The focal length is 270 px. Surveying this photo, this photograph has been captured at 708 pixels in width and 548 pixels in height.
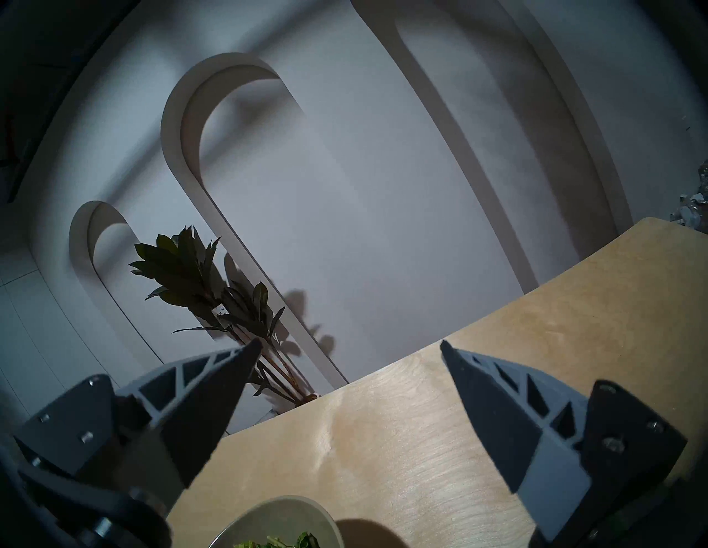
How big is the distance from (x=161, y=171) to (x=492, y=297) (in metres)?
2.25

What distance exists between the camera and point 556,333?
0.37 meters

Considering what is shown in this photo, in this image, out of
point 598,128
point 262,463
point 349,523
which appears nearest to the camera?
point 349,523

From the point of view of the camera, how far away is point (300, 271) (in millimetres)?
1876

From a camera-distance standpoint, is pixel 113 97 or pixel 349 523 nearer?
pixel 349 523

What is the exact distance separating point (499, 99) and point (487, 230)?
829 mm

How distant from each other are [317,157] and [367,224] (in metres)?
0.52

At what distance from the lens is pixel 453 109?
5.006 ft

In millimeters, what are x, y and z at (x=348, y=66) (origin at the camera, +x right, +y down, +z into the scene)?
(-7, -1102, 1323)

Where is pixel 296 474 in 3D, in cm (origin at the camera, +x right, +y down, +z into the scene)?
(-9.4, 36.4, 44.0)

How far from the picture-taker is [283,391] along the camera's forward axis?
1912 millimetres

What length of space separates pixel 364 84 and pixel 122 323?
8.787 ft

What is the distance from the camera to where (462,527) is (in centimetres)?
23.9

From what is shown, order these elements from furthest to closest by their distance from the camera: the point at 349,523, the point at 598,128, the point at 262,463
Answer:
the point at 598,128, the point at 262,463, the point at 349,523

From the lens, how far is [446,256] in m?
1.65

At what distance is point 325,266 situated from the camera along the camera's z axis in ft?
6.04

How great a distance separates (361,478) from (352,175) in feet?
4.71

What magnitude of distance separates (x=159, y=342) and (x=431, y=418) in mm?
2503

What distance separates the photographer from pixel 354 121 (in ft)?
4.65

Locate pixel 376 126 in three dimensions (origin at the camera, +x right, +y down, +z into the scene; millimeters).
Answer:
(146, -799, 1423)

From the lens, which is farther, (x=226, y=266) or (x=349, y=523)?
(x=226, y=266)

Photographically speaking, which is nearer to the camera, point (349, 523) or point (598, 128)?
point (349, 523)

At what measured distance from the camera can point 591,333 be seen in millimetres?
321
